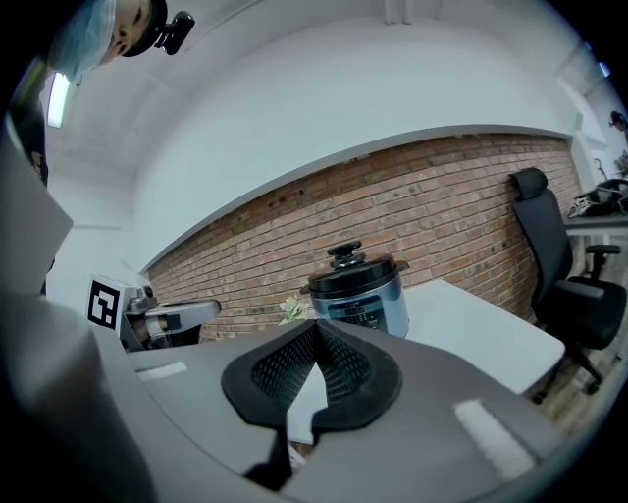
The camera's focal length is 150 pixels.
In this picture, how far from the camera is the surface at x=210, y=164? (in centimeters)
Looks like 75.1 centimeters.
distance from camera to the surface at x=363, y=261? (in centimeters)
The camera is 34.5 centimeters from the surface at x=363, y=261.
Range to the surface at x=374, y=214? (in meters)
Its depth is about 0.666 meters.
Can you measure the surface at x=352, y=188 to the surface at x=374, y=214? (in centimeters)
Just about 16.8 centimeters.
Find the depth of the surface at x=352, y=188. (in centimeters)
Around 68.7 centimeters.
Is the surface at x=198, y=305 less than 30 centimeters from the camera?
yes
